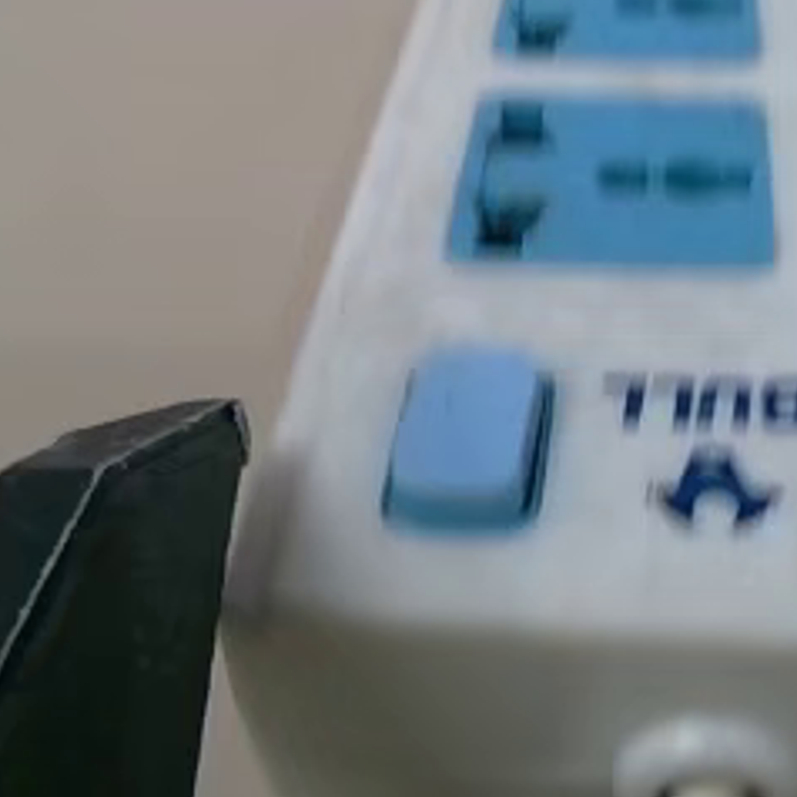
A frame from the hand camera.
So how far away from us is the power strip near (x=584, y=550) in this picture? 11.0 cm.
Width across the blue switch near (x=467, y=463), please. 1.3 cm.
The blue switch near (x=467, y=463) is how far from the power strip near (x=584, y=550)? 1.2 cm.
